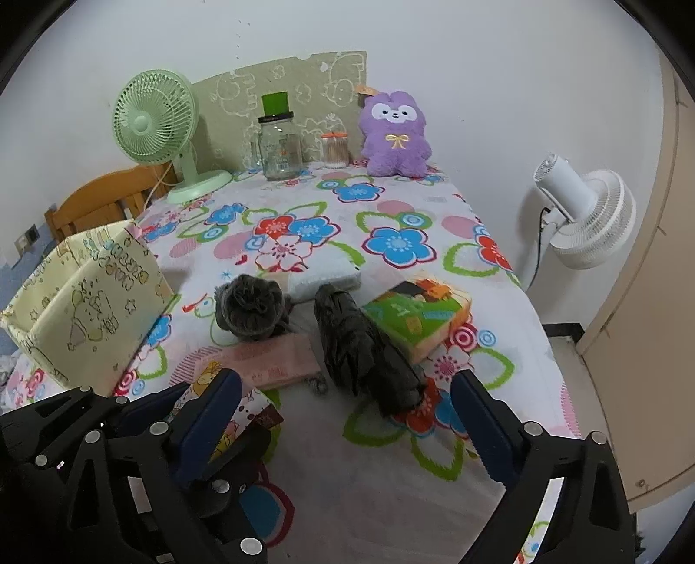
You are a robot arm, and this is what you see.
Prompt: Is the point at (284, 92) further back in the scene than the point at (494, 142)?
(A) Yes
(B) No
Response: B

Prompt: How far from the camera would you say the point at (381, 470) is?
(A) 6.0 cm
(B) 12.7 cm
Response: B

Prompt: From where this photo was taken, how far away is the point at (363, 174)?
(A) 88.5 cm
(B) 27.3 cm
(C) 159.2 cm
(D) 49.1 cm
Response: D

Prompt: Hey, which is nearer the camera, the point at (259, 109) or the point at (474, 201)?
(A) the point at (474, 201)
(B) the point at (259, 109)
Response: B

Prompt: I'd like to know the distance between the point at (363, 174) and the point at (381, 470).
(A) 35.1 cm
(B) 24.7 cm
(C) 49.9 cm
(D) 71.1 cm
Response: C

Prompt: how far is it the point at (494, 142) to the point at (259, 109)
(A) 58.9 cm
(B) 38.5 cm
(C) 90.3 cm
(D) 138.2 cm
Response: A

